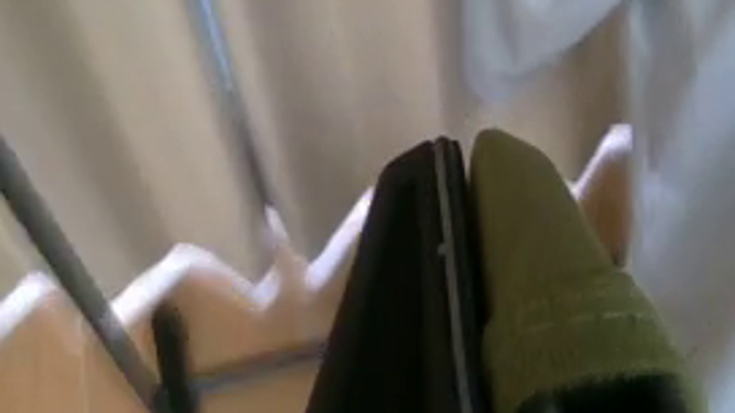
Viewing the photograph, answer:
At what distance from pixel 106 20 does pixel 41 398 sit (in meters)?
0.518

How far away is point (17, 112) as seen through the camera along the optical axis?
2.955ft

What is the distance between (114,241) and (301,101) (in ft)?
1.060

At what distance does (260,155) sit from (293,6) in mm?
205

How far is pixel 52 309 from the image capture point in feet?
3.846

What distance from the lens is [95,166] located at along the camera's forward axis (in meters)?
1.018

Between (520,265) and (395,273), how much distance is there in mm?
16

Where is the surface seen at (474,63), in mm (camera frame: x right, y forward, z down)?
(116, 957, -156)

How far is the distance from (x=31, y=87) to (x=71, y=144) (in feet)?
0.315

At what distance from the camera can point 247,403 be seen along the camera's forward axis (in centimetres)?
109.8

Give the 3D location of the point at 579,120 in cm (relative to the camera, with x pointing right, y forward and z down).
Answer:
(27.7, 114.6, -11.3)

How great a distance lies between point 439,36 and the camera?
0.947 meters

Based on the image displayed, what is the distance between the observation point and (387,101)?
1.026 meters

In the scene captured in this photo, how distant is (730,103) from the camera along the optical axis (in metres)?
0.621

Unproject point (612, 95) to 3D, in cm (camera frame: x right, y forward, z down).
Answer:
(31.4, 112.3, -14.2)

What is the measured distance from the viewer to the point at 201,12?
0.832 metres

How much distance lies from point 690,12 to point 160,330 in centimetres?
79.8

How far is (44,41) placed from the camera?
0.874 m
